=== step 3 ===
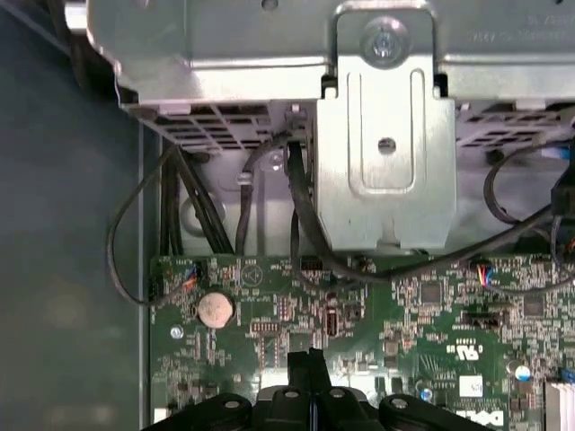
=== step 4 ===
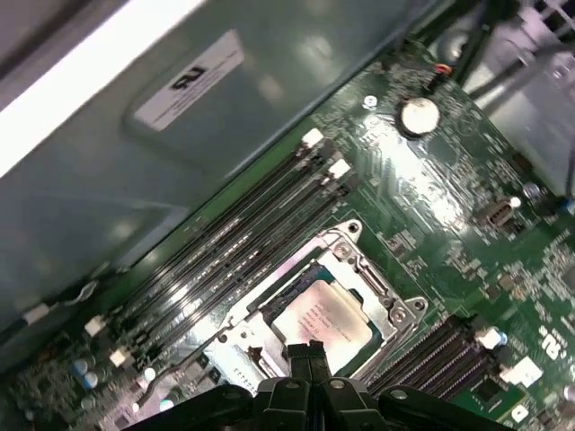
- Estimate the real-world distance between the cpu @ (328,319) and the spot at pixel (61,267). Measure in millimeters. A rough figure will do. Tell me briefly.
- About 125 mm.
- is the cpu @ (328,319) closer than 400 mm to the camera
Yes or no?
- Yes
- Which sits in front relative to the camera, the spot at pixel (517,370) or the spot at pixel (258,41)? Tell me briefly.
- The spot at pixel (258,41).
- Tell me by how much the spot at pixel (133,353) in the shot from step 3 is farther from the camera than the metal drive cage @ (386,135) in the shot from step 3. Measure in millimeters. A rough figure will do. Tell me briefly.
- Just about 69 mm.
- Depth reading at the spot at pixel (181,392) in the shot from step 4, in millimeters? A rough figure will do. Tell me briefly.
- 197 mm, roughly.
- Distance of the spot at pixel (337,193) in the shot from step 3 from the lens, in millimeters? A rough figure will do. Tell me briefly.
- Depth: 124 mm.
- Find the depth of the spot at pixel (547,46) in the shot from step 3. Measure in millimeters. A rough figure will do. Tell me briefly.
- I'd estimate 122 mm.
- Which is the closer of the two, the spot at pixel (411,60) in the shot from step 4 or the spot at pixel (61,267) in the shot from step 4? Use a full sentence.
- The spot at pixel (61,267) in the shot from step 4 sits closer.
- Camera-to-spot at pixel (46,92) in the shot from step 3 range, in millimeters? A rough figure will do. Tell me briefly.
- Depth: 129 mm.
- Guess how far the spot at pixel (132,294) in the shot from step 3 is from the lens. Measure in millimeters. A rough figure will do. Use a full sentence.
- The spot at pixel (132,294) in the shot from step 3 sits about 192 mm away.
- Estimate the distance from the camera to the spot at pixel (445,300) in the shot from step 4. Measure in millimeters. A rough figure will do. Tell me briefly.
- About 195 mm.
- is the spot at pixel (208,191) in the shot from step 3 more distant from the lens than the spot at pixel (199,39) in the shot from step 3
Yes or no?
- Yes
